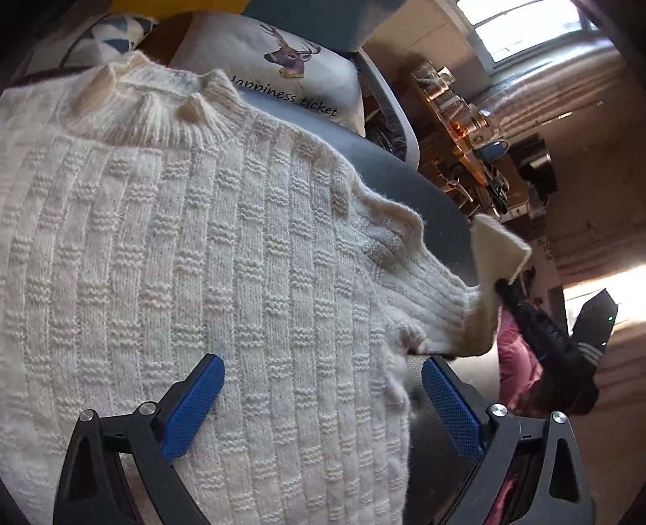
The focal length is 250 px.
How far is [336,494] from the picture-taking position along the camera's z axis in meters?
0.136

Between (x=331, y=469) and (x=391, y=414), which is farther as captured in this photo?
(x=391, y=414)

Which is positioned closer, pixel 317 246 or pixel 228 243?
pixel 228 243

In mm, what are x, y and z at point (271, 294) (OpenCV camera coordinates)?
(-32, 7, 152)

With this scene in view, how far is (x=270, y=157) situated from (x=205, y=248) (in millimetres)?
95

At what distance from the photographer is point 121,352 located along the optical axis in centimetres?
9.0

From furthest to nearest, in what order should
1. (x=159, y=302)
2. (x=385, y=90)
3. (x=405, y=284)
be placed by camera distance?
(x=385, y=90), (x=405, y=284), (x=159, y=302)

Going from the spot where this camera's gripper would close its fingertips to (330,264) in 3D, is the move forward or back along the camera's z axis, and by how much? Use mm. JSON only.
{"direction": "forward", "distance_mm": 58}

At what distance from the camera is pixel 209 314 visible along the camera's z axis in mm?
125

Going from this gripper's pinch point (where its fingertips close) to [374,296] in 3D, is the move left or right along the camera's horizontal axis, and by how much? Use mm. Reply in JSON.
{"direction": "right", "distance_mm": 44}

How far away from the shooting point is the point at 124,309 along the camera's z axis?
95mm

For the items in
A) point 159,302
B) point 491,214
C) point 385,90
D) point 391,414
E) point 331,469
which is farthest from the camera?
point 491,214

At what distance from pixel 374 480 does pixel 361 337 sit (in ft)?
0.422

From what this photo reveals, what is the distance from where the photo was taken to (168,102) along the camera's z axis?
12.7 centimetres

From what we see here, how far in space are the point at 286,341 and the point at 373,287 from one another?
0.320 ft

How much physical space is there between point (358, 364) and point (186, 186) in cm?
17.2

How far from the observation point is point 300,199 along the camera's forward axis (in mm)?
188

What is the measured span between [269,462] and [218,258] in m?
0.127

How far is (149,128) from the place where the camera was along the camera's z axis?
114mm

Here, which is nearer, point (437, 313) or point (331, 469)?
point (331, 469)

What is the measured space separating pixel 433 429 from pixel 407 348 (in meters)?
0.132

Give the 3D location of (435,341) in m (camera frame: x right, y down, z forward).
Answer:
(0.134, 0.070, 0.269)

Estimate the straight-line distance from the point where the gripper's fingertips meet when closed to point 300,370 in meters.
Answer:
0.033

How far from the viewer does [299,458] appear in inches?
5.20

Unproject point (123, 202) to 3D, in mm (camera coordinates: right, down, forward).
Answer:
(-113, -45, 101)

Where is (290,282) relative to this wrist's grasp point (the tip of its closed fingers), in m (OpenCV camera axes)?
(-0.021, -0.035, 0.033)

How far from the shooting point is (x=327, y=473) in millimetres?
139
